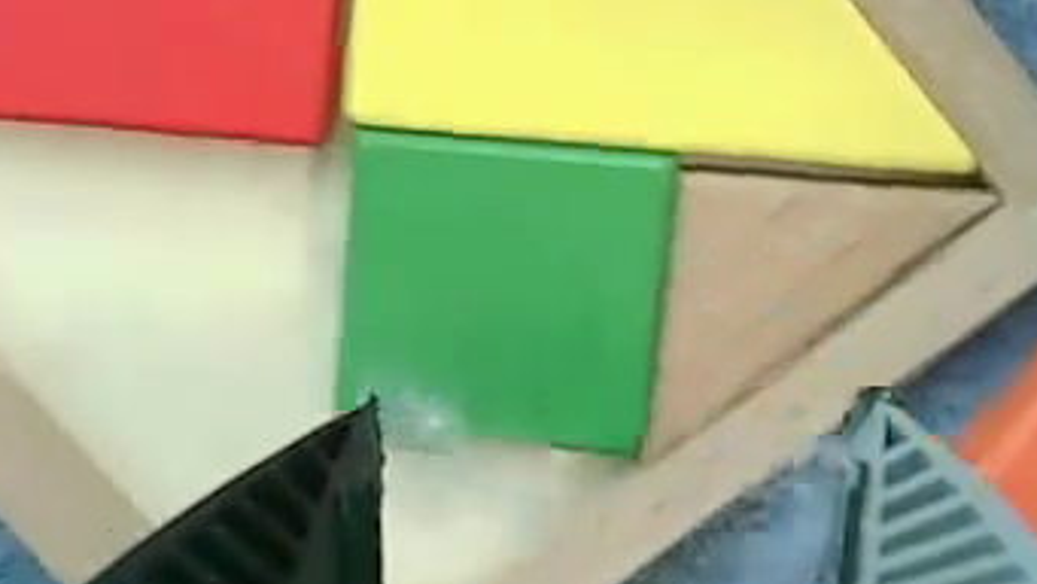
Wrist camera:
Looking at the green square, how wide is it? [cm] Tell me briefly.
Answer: Best guess: 3.4 cm.
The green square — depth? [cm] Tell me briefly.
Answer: 14.7 cm from the camera.
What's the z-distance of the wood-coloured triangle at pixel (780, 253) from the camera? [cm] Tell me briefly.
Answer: Somewhere near 14.5 cm.
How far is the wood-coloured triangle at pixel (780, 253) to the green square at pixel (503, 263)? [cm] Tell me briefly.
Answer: The distance is about 2.9 cm.
